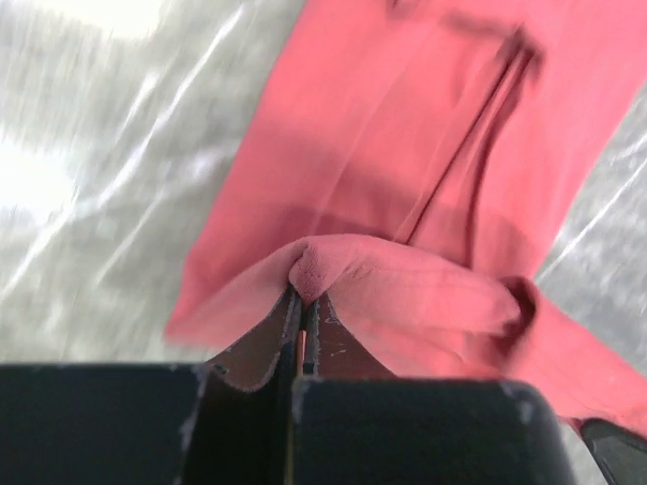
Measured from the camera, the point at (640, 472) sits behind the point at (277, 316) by 94mm.
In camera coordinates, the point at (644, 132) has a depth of 325mm.
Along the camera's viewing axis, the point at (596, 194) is 330mm out.
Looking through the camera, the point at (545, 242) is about 299mm away.
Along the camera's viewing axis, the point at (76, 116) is 185mm out.
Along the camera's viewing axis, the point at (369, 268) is 175mm out.
